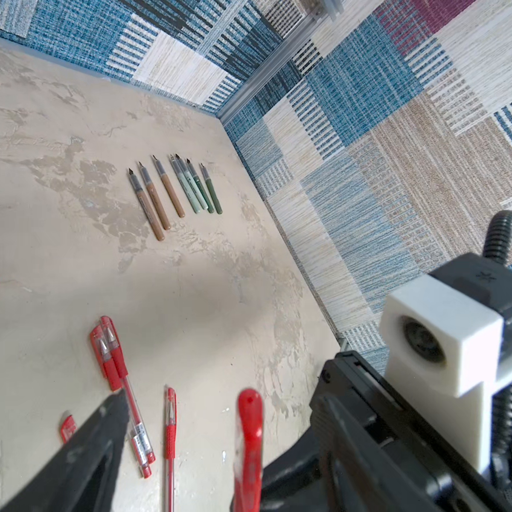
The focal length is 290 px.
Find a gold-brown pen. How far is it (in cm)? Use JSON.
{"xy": [133, 178], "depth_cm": 46.5}
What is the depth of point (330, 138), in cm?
76.9
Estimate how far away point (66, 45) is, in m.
0.493
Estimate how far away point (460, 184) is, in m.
0.637
